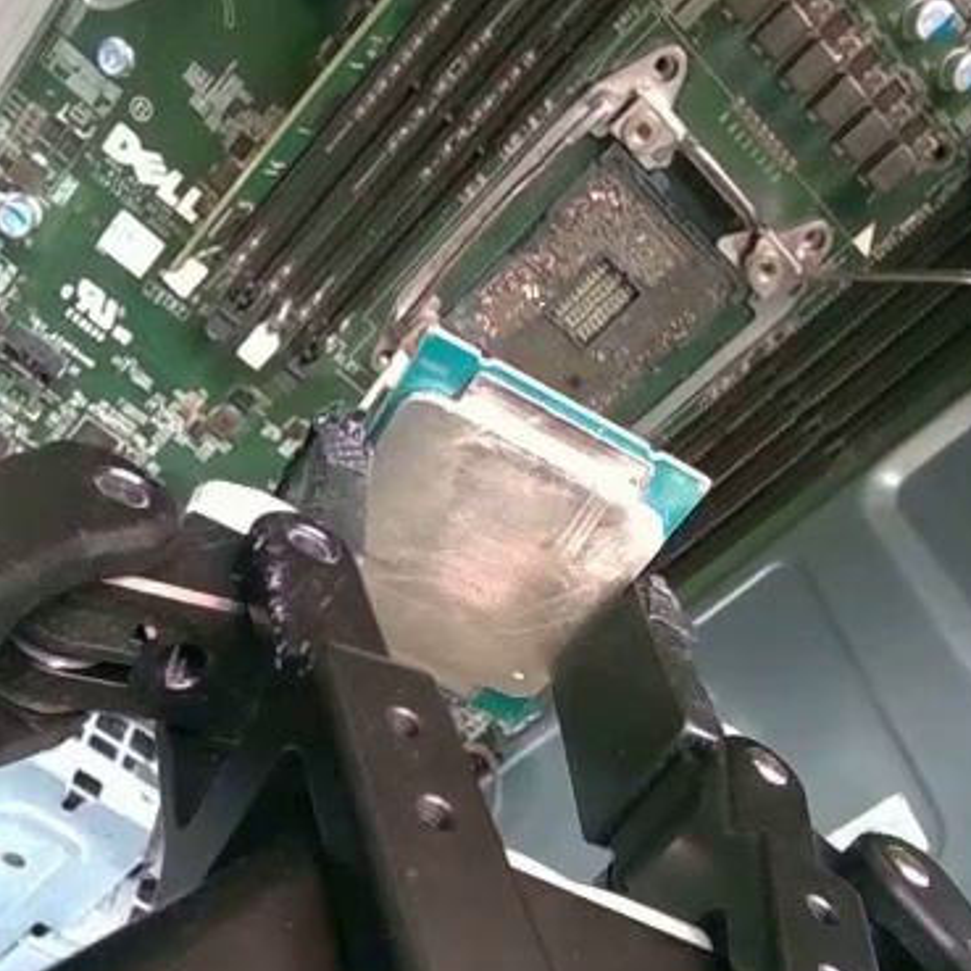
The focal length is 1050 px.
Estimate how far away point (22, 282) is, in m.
0.265
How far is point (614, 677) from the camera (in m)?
0.142
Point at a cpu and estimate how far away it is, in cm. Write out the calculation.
Position in the image: (498, 546)
Endpoints: (369, 457), (609, 599)
Size in pixels = sqrt((609 - 369)^2 + (599 - 457)^2) = 279 px
True size: about 4.0 cm
Distance from the camera = focal length * true size / size in pixels = 1050 * 4.0 / 279 = 15.1 cm
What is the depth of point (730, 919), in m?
0.094
